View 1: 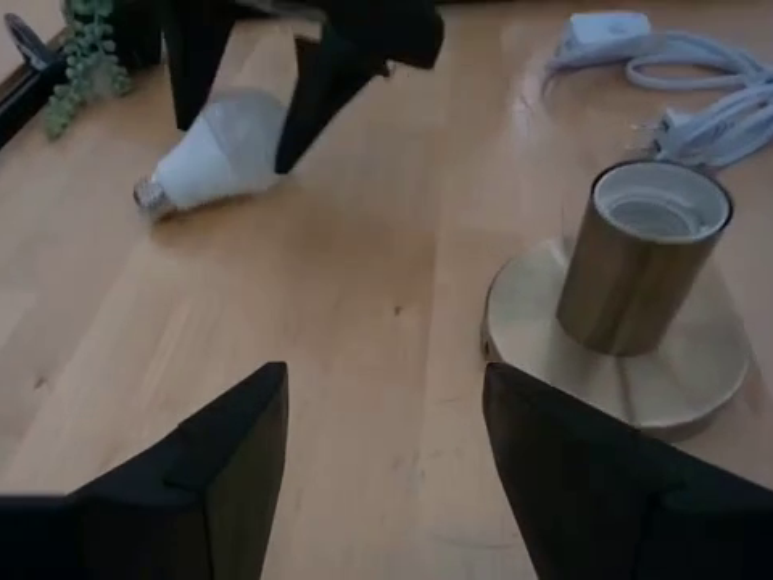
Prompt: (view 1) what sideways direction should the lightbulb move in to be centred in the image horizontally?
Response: right

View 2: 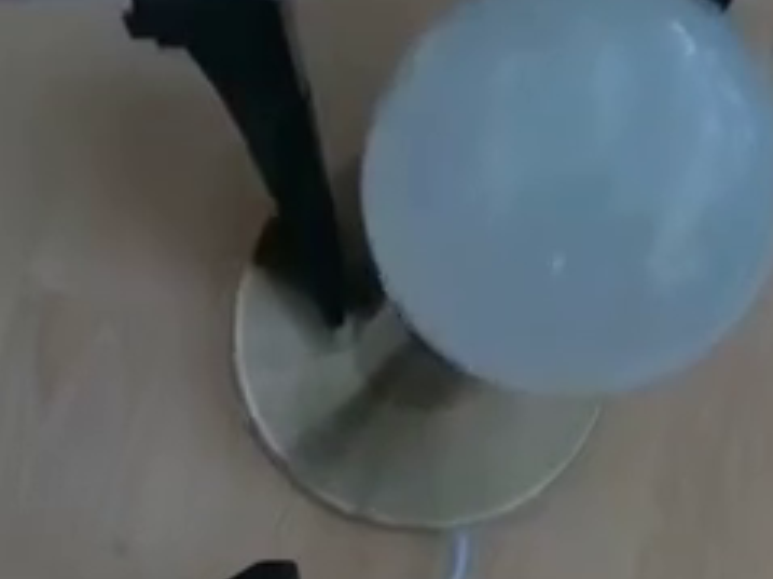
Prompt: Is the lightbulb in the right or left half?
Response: right

